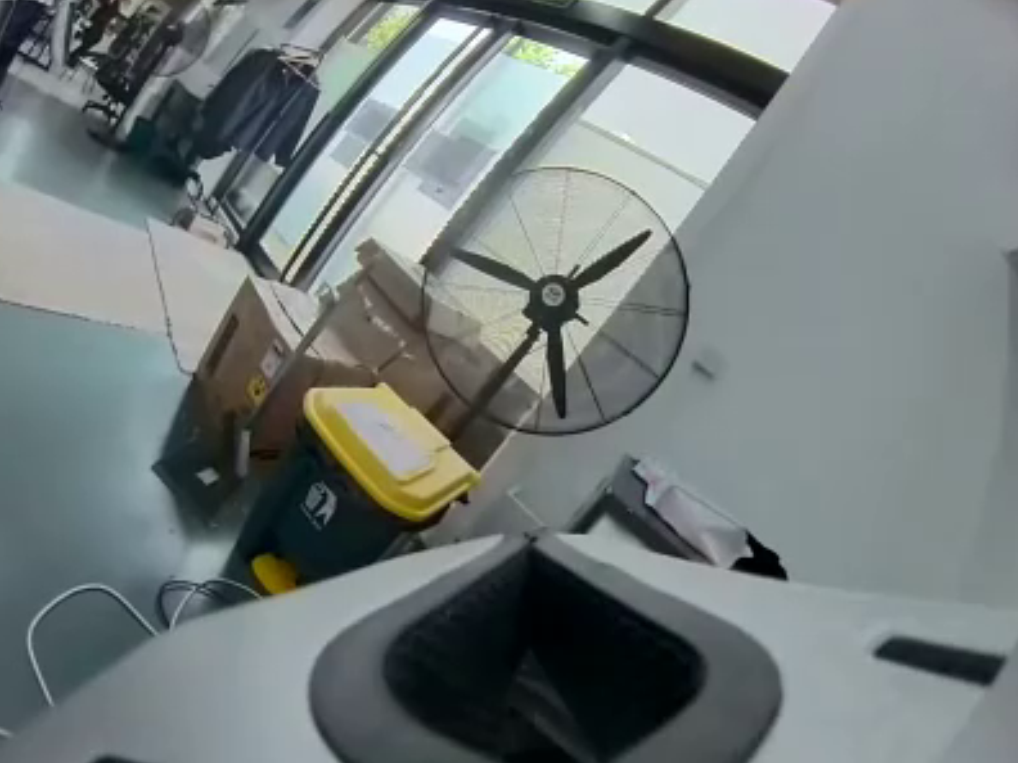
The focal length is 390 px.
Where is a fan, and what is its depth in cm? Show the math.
Location: (551, 309)
Edge pixels: (553, 167), (559, 432)
Apparent size = √((559 − 553)² + (432 − 167)²) = 265 px
Actual size ≈ 79.4 cm
Depth = focal length × actual size ÷ apparent size = 390 × 79.4 ÷ 265 = 116.9 cm
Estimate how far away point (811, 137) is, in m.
1.256
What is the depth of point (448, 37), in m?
2.392
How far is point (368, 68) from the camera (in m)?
2.511
